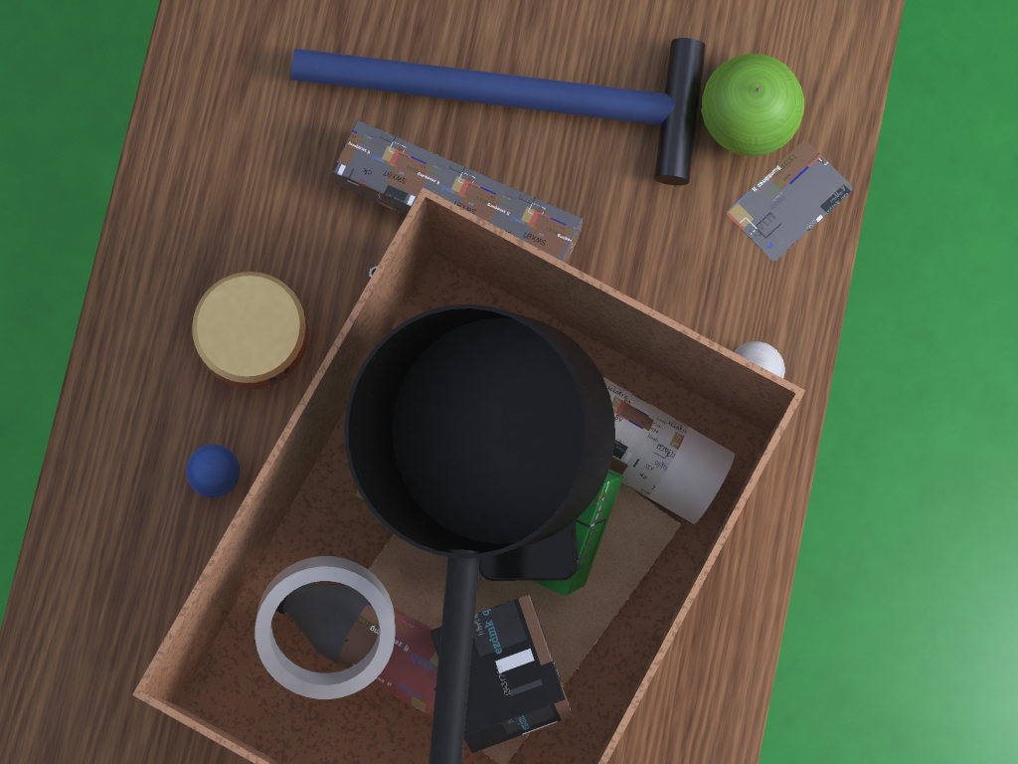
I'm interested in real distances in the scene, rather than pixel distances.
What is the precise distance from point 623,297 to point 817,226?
9.85 inches

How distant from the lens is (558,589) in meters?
1.699

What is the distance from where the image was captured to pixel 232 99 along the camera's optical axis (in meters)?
1.851

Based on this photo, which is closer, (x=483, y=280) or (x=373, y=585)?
(x=373, y=585)

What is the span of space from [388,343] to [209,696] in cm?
32.9

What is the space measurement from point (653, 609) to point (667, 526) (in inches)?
2.60

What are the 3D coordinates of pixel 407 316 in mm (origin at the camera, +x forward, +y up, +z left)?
(1815, 50, 78)

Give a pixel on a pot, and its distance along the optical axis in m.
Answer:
(475, 457), 1.684 m

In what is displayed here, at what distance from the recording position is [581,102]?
5.985 feet

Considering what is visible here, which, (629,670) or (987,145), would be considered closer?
(629,670)

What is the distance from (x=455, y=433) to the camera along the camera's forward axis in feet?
5.537

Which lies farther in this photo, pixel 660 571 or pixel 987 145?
pixel 987 145

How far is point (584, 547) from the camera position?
1.690 meters

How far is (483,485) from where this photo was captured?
1682mm

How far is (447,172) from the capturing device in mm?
1800

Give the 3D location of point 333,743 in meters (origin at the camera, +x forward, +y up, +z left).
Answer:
(1.755, -0.266, 0.129)

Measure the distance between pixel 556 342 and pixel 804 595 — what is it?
1133 mm

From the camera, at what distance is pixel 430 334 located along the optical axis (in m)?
1.667
